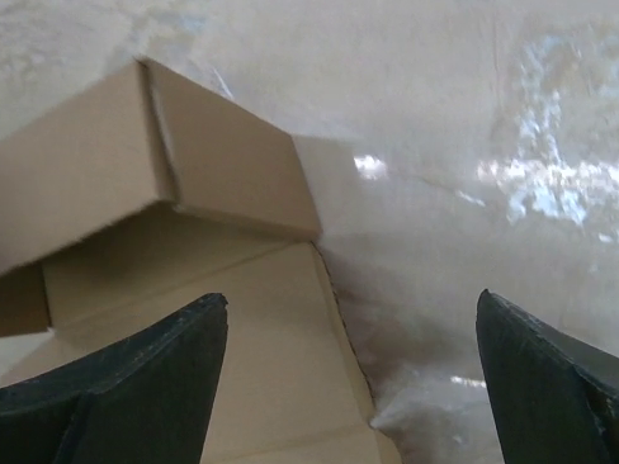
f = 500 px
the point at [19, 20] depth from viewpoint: 0.318 m
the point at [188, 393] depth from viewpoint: 0.116 m
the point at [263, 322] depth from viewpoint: 0.244 m
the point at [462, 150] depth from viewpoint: 0.204 m
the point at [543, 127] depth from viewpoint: 0.191 m
